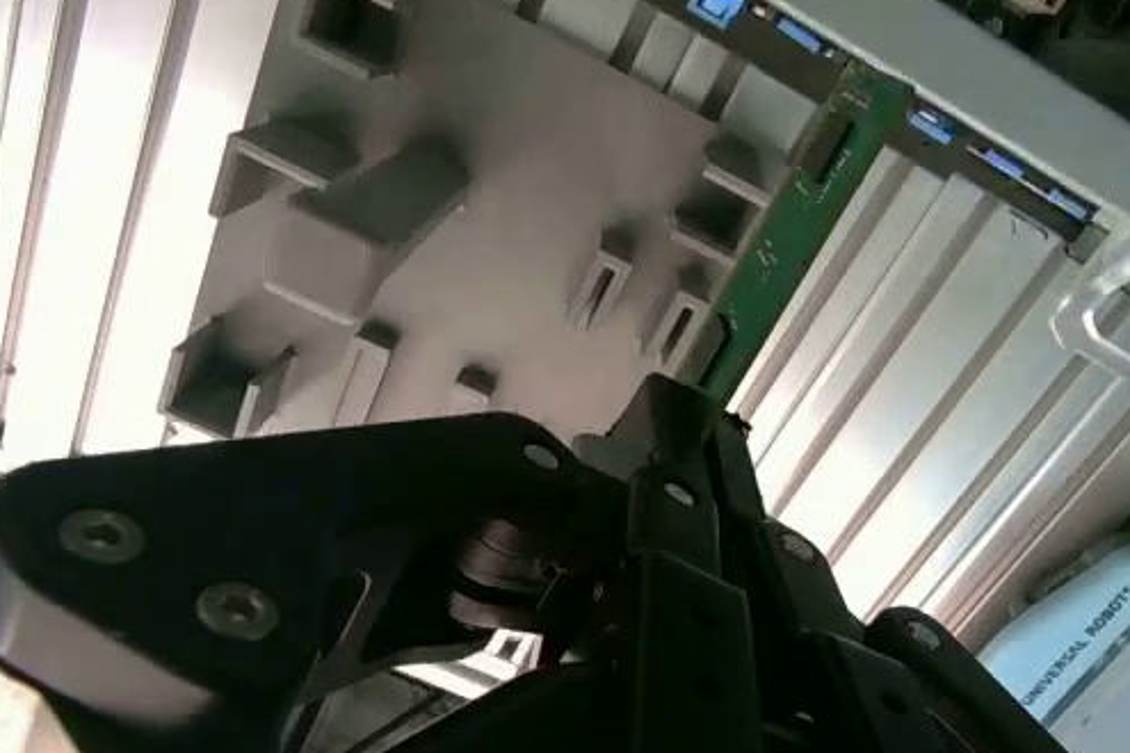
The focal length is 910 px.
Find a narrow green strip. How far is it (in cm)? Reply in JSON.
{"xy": [868, 106], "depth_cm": 16.2}
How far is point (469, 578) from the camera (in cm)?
11.4
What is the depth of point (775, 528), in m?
0.133
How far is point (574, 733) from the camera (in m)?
0.082
